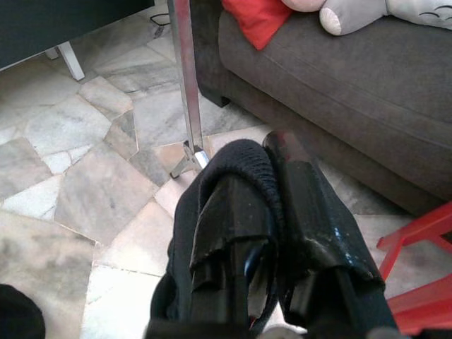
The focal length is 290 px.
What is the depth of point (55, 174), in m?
0.93
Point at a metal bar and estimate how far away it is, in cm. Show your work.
Position in the image: (186, 72)
Edges: (179, 77), (196, 75)
Size in pixels = √((196 − 179)² + (77 − 75)²) = 17 px
True size ≈ 2.6 cm
Depth = focal length × true size / size in pixels = 290 × 2.6 / 17 = 44.4 cm
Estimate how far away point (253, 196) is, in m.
0.06
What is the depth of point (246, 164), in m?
0.07
